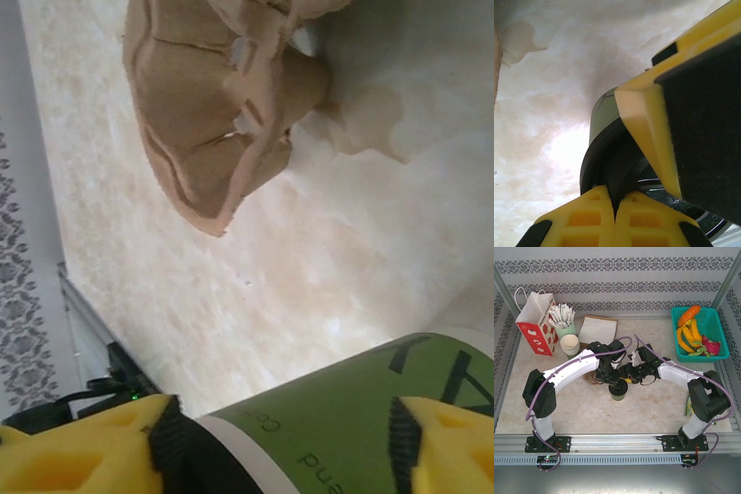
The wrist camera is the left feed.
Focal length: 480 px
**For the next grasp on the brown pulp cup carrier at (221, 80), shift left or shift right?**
Left.

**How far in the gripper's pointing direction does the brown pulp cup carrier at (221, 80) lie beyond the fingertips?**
6.9 inches.

